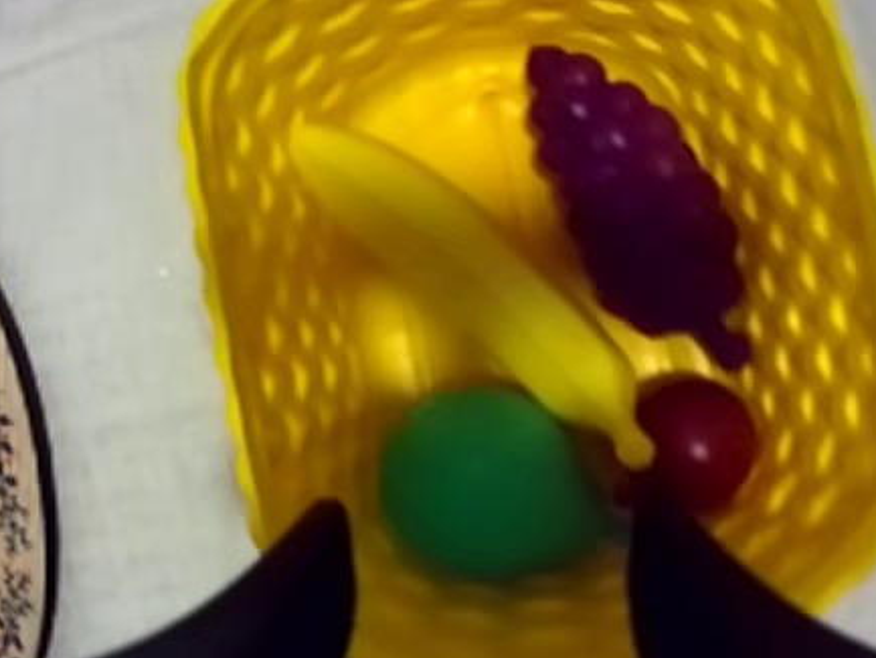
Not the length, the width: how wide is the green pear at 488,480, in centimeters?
6.6
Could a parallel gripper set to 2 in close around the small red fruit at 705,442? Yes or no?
yes
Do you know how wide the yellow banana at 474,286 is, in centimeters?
3.6
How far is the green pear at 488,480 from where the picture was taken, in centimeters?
22.1
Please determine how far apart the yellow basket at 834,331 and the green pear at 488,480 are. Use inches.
4.6
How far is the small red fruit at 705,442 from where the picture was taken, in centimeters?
24.7
